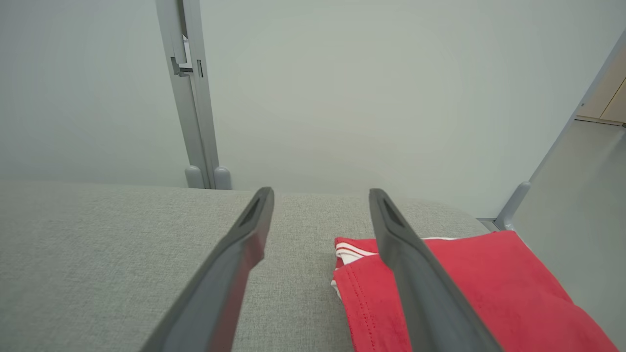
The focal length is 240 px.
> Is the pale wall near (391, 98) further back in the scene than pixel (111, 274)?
yes
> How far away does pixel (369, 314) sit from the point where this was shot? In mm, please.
169 mm
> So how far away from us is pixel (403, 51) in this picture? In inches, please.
20.8 in
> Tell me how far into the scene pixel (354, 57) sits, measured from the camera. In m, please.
0.528 m
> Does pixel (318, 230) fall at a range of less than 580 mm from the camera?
yes
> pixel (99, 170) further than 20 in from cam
yes
